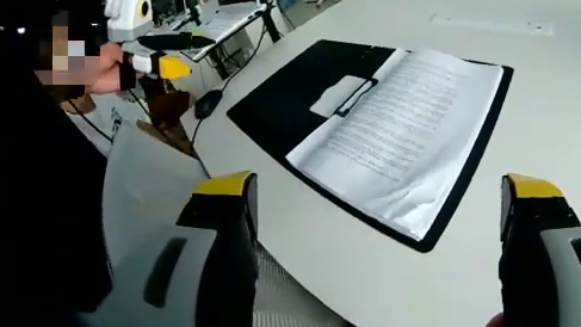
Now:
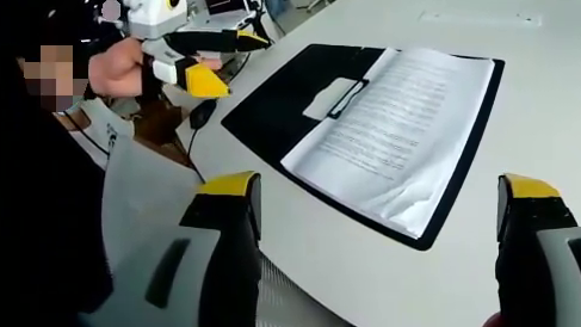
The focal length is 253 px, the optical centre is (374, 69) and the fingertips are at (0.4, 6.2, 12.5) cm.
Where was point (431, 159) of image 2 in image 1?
[436, 163]
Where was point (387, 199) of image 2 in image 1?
[391, 200]
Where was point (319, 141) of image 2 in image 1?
[325, 138]
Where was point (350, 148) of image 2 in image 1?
[356, 147]
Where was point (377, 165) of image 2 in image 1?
[383, 165]
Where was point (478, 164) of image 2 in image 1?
[483, 170]
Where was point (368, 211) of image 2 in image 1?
[371, 211]
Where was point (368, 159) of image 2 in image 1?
[374, 159]
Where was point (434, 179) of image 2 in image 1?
[439, 183]
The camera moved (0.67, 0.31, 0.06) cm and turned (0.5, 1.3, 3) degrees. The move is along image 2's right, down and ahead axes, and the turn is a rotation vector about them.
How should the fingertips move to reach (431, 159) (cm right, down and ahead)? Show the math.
Match in image 1: (436, 163)
Lens distortion: small
Without the rotation = (436, 163) rotated by (-0.5, -1.3, -3) degrees = (435, 162)
Parallax in x = 435 − 431 = 4 px, too small to triangulate
Estimated depth ≈ 26.4 cm
Right of the camera ≈ 6.4 cm
Down from the camera ≈ 10.0 cm
From the fingertips = (right, down, depth) − fingertips = (6.4, 10.0, 26.4) − (0.4, 6.2, 12.5) = (6.0, 3.8, 13.9) cm
Between the fingers? no
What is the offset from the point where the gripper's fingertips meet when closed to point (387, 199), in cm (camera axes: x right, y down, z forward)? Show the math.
Match in image 1: (391, 200)
Lens distortion: too large to triangulate
Estimated depth ≈ 23.4 cm
Right of the camera ≈ 1.3 cm
Down from the camera ≈ 13.3 cm
From the fingertips = (right, down, depth) − fingertips = (1.3, 13.3, 23.4) − (0.4, 6.2, 12.5) = (0.9, 7.1, 10.9) cm
Between the fingers? no
